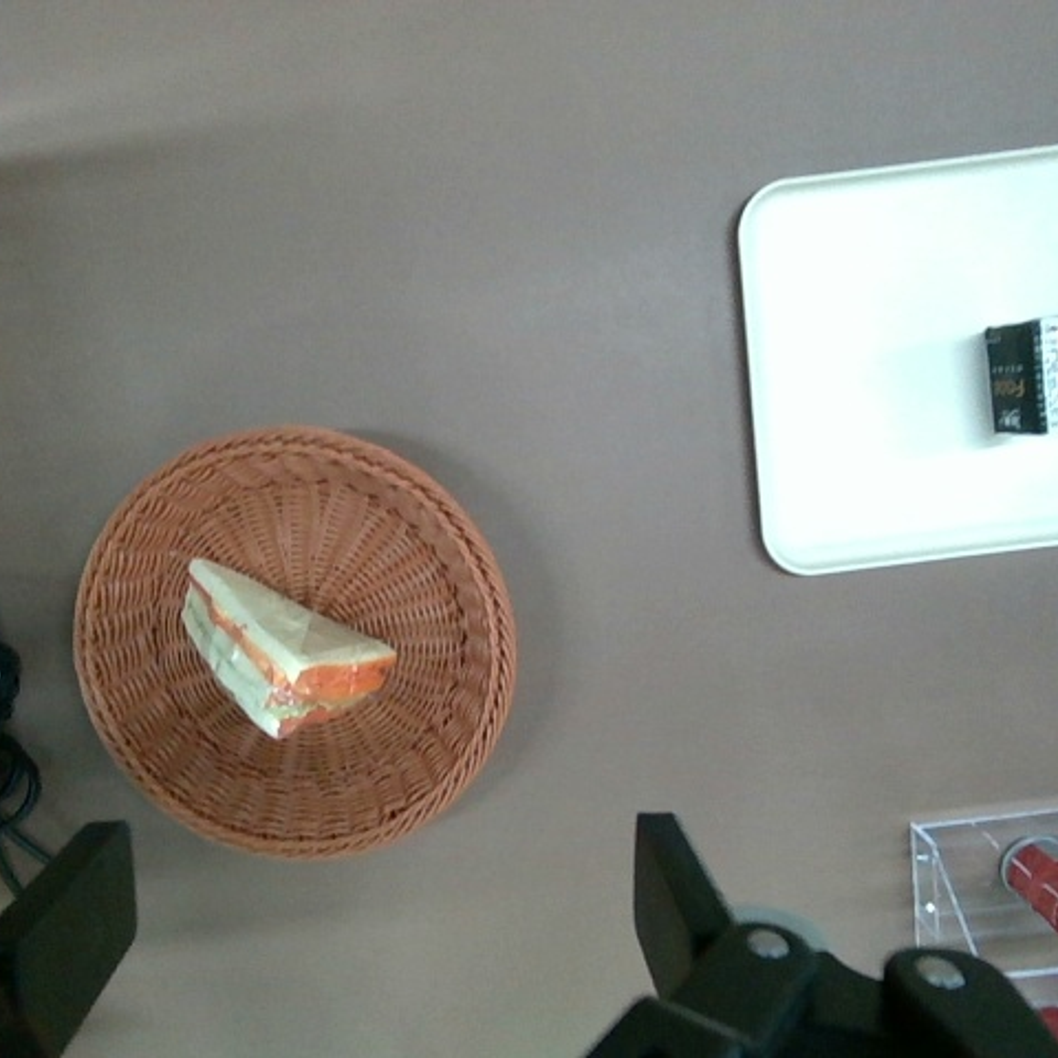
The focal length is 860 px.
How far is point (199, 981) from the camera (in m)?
0.659
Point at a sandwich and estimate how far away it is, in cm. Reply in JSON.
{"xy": [281, 646], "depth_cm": 49.7}
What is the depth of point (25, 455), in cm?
59.6
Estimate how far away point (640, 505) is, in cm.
59.9
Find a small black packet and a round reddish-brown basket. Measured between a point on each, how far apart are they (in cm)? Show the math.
Small black packet: at (1028, 373), depth ≈ 54.1 cm
Round reddish-brown basket: at (430, 750), depth ≈ 59.7 cm
Gap across the image ≈ 46.1 cm
Depth gap = 59.7 - 54.1 = 5.6 cm
Distance = √(gap across the image² + depth gap²) = √(46.1² + 5.6²) = 46.4 cm
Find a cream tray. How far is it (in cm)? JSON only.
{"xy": [893, 441], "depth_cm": 59.0}
